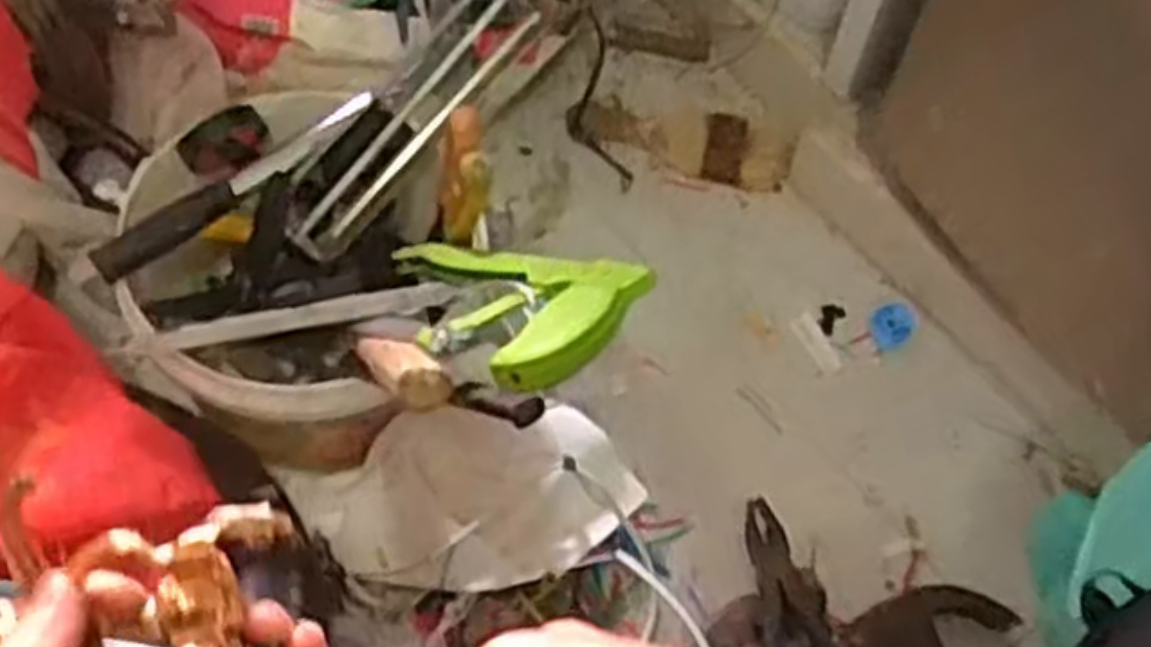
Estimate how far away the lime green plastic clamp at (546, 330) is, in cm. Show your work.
Edges: (398, 257), (655, 282)
Real span ≈ 14.5 cm
Apparent span = sqrt((655 - 398)^2 + (282 - 257)^2) = 258 px
Focal length ≈ 1260 px
Depth = focal length * real span / apparent span = 1260 * 14.5 / 258 = 70.8 cm
